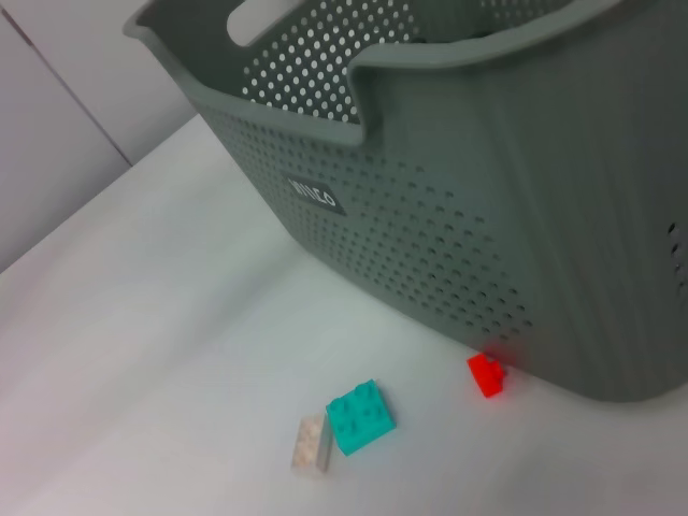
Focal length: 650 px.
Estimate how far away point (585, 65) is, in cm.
16.9
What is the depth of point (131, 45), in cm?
80.5
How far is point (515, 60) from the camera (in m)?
0.168
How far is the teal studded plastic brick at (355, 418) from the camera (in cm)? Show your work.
Real span ≈ 3.1 cm
Endpoints: (333, 431), (383, 403)
Span in the image = √((383 − 333)² + (431 − 403)²) = 57 px
Depth = focal length × real span / span in the image = 650 × 3.1 / 57 = 35.4 cm
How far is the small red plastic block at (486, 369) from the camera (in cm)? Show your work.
Real span ≈ 2.1 cm
Endpoints: (479, 354), (498, 392)
Span in the image = √((498 − 479)² + (392 − 354)²) = 42 px
Depth = focal length × real span / span in the image = 650 × 2.1 / 42 = 32.5 cm
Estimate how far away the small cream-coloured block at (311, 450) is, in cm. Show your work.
Real span ≈ 3.4 cm
Endpoints: (307, 475), (317, 415)
Span in the image = √((317 − 307)² + (475 − 415)²) = 61 px
Depth = focal length × real span / span in the image = 650 × 3.4 / 61 = 36.2 cm
